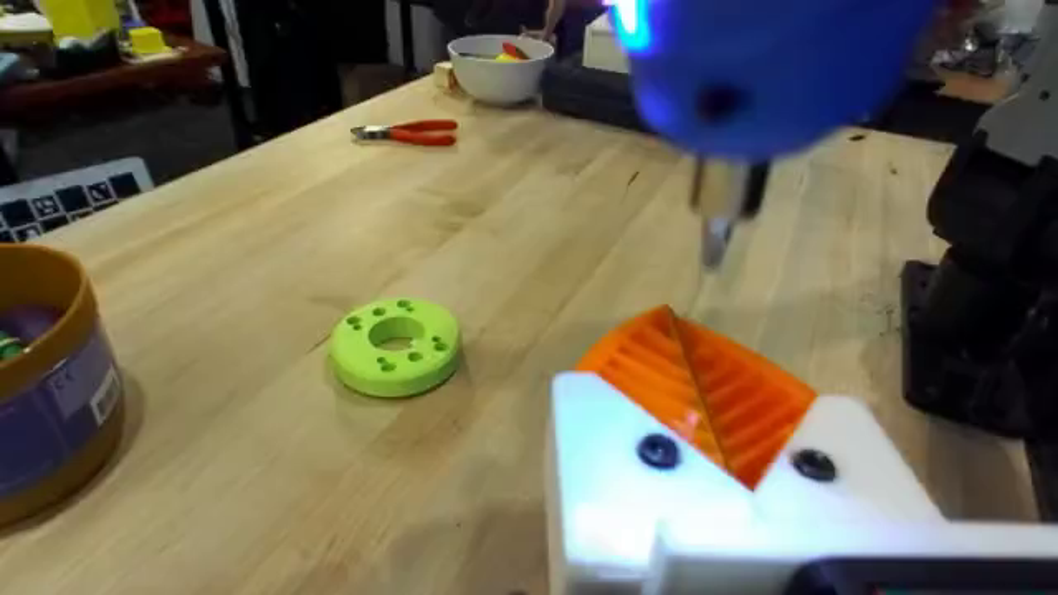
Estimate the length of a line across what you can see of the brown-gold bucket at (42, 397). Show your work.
Actual span ~ 13.4 cm
Edge pixels: (62, 253), (62, 499)
Span in the image = 499 - 253 = 246 px
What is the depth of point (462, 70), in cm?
83.2
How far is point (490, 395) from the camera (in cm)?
39.6
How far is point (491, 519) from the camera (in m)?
0.322
